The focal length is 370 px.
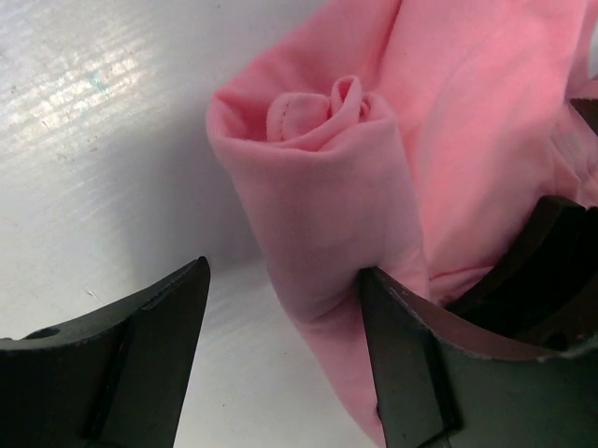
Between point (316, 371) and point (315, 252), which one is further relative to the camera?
point (316, 371)

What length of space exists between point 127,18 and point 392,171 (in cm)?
9.8

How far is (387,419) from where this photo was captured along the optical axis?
0.347ft

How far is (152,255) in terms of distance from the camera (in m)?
0.146

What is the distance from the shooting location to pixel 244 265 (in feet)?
0.520

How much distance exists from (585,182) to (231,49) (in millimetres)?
167

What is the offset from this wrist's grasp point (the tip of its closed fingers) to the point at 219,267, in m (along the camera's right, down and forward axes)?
(-0.027, 0.000, 0.006)

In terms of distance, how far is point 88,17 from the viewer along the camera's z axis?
0.363 feet

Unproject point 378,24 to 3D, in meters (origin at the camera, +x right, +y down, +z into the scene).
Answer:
(0.029, -0.073, 0.131)

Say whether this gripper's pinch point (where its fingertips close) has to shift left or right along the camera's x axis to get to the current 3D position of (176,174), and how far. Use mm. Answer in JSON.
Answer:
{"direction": "left", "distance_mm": 39}

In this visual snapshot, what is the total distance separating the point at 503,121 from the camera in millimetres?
151

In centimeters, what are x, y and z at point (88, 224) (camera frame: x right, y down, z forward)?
(-7.8, -0.1, 13.5)

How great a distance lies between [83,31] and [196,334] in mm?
106

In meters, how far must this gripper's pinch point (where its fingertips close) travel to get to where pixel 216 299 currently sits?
0.035

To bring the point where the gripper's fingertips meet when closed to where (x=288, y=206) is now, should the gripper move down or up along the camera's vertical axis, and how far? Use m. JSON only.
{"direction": "up", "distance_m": 0.024}

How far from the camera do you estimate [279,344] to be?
0.181 meters

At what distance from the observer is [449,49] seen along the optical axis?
0.453ft

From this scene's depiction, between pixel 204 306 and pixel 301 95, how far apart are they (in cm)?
8.7

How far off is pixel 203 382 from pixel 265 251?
0.088 m

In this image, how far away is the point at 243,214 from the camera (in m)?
0.149

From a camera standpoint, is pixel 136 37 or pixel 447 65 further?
pixel 447 65

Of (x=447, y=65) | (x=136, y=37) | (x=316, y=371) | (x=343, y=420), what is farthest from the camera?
(x=343, y=420)

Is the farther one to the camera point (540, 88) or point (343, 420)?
point (343, 420)

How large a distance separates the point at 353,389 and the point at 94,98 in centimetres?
15.4

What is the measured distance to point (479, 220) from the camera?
0.538 feet

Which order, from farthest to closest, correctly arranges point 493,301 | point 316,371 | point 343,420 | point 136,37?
point 343,420
point 316,371
point 493,301
point 136,37

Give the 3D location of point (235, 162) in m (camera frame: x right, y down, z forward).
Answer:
(-0.019, -0.020, 0.115)
